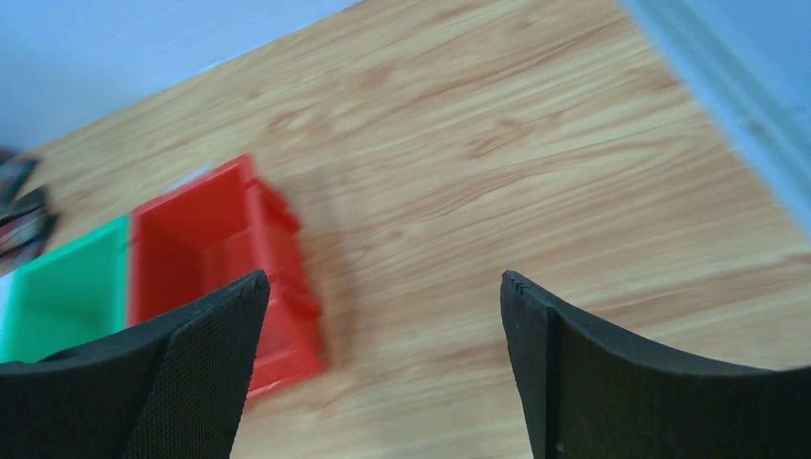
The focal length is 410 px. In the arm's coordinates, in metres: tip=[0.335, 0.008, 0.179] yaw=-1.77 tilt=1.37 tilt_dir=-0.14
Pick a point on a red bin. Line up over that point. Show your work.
Red bin: pixel (215, 229)
Where the gripper would land: (464, 363)
Offset right in the image ≈ -0.224 m
Offset up in the image ≈ 0.128 m
Image right, in the arm's axes = (cos(yaw), sin(yaw)) = (cos(-1.77), sin(-1.77)) = (-0.198, -0.980)
Image up, in the arm's axes = (-sin(yaw), cos(yaw)) = (0.980, -0.198)
Move = offset right · image right + offset up · image up = -0.224 · (-0.198, -0.980) + 0.128 · (0.980, -0.198) = (0.170, 0.194) m
New position = tip + move = (0.335, 0.008) + (0.170, 0.194) = (0.505, 0.202) m
Distance to move = √(0.170² + 0.194²) = 0.258 m
Lined up before moving (within 0.02 m)? 0.258 ≥ 0.02, so no
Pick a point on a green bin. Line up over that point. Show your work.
Green bin: pixel (66, 308)
Where the gripper would land: (464, 363)
Offset right in the image ≈ -0.358 m
Offset up in the image ≈ 0.057 m
Image right, in the arm's axes = (cos(yaw), sin(yaw)) = (cos(-1.77), sin(-1.77)) = (-0.198, -0.980)
Image up, in the arm's axes = (-sin(yaw), cos(yaw)) = (0.980, -0.198)
Move = offset right · image right + offset up · image up = -0.358 · (-0.198, -0.980) + 0.057 · (0.980, -0.198) = (0.127, 0.340) m
New position = tip + move = (0.335, 0.008) + (0.127, 0.340) = (0.462, 0.348) m
Distance to move = √(0.127² + 0.340²) = 0.363 m
Lined up before moving (within 0.02 m)? 0.363 ≥ 0.02, so no
